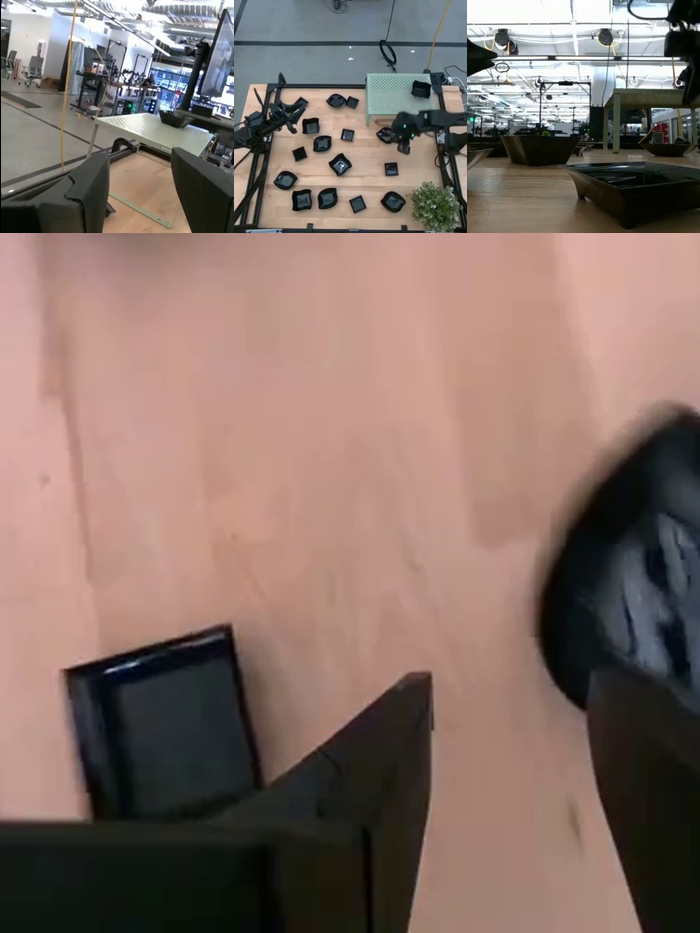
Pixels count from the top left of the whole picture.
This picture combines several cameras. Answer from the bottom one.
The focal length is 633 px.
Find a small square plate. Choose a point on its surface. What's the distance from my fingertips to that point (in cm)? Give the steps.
Where the fingertips would meet: pixel (504, 695), depth ≈ 10.9 cm
Small square plate: pixel (168, 726), depth ≈ 20.8 cm
Forward = object depth - fingertip depth = 20.8 - 10.9 = 9.9 cm
Right of the fingertips ≈ -10.1 cm
Down from the fingertips ≈ 2.7 cm
Straight-line distance = sqrt(forward^2 + right^2 + down^2) = sqrt(9.9^2 + (-10.1)^2 + 2.7^2) = 14.4 cm
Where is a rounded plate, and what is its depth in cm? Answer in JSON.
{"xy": [697, 603], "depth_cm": 18.8}
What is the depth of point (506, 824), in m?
0.198
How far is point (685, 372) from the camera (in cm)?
20.9
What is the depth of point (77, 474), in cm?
23.3
